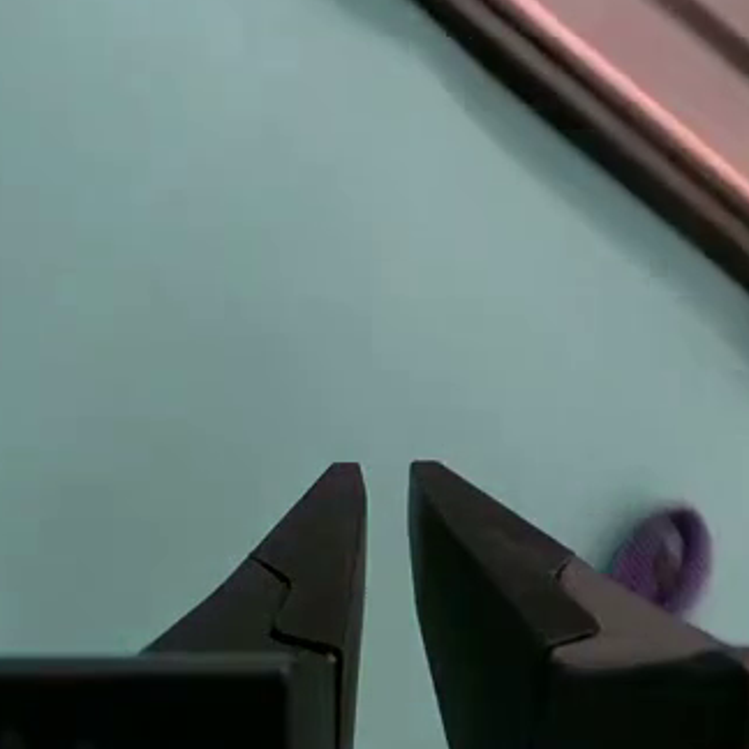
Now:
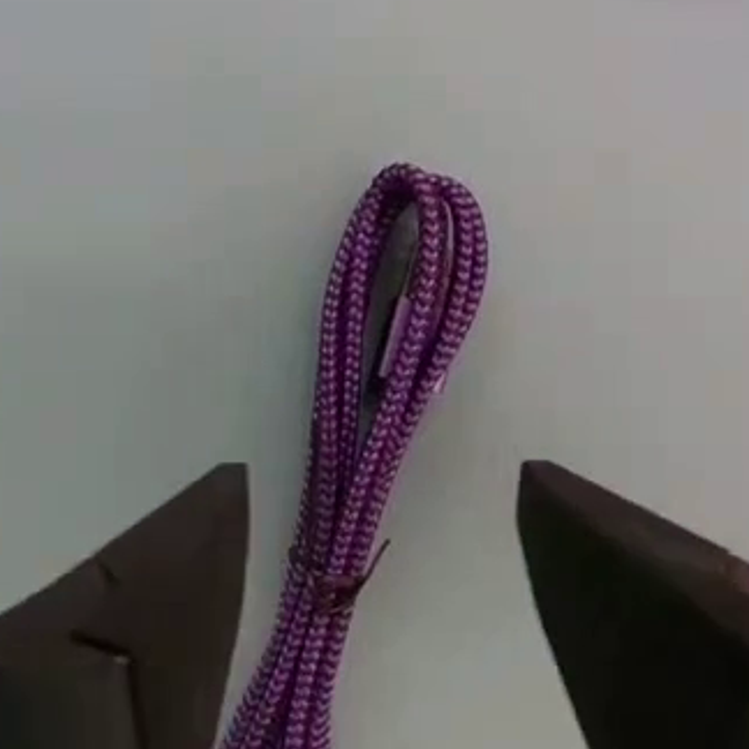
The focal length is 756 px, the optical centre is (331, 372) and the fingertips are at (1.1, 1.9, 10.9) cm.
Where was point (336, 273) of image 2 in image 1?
[638, 545]
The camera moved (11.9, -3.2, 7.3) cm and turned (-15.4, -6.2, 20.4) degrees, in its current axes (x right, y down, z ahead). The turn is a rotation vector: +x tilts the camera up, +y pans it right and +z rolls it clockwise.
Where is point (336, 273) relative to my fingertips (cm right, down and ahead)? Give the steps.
In image 1: (638, 545)
Lens distortion: small
Without the rotation = (638, 545) rotated by (15.4, 6.2, -20.4) degrees = (742, 209)
Disparity in x = 742 - 336 = 406 px
Pixels from centre = 742 - 331 = 411 px
Depth = (focal length × move right - pixels from centre × move ahead) / disparity = (756 × 11.9 - 411 × 7.3) / 406 = (8996.4 - 3000.3) / 406 = 5996.1 / 406 = 14.8 cm
Right of the camera = (x - centre x) × depth / focal length = (336 - 331) × 14.8 / 756 = 0.1 cm
Down from the camera = (y - centre y) × depth / focal length = (273 - 372) × 14.8 / 756 = -1.9 cm
Offset = (right, down, depth) - fingertips = (0.1, -1.9, 14.8) - (1.1, 1.9, 10.9) = (-1.0, -3.8, 3.9) cm
Between the fingers? no
